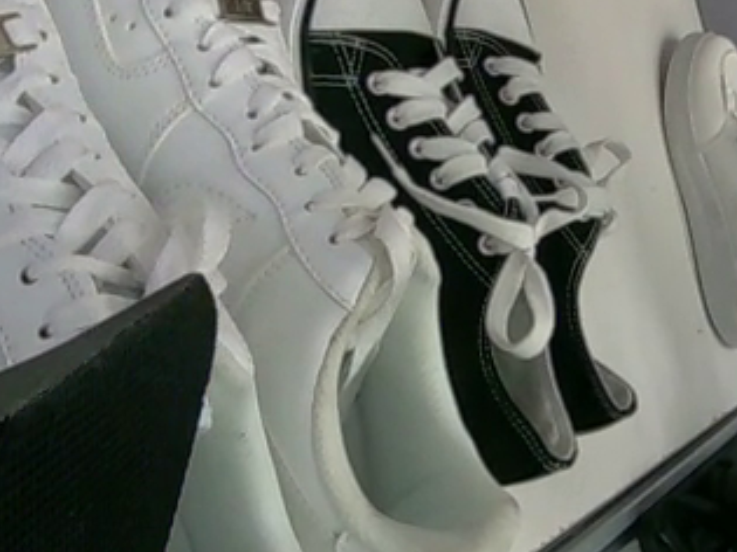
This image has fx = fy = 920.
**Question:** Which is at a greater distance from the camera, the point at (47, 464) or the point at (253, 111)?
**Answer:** point at (253, 111)

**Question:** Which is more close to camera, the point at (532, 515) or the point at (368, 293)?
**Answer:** point at (368, 293)

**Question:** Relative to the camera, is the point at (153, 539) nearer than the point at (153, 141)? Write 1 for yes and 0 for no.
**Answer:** 1

